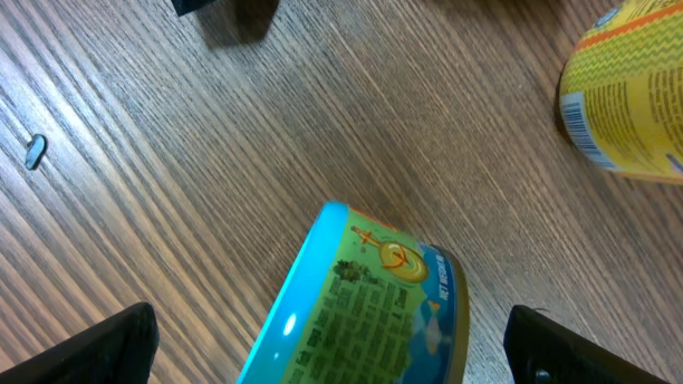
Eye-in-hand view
### Do you think point (61,363) or point (141,274) is closer to the camera?
point (61,363)

### What distance is point (80,252) from the camera at, in millimetres? Number only.
128

### how far apart point (144,234) and point (83,113)
(Unit: millimetres) Number only.
47

### Point (83,113) — depth, in millimetres? Number only.
121

### i need the depth for point (85,137)
(Unit: millimetres) Number only.
122

### How far from the camera would you say point (144,234) is, in millimetres? Number only.
128

